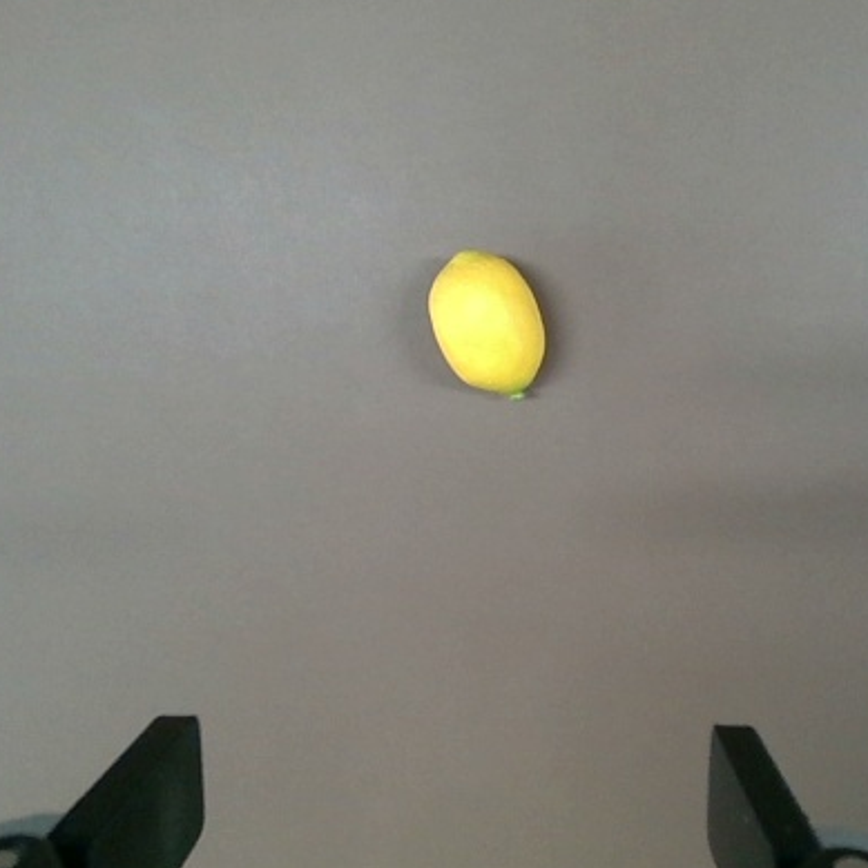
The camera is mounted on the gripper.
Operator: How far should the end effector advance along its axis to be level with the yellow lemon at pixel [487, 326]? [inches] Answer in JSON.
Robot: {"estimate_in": 13.2}
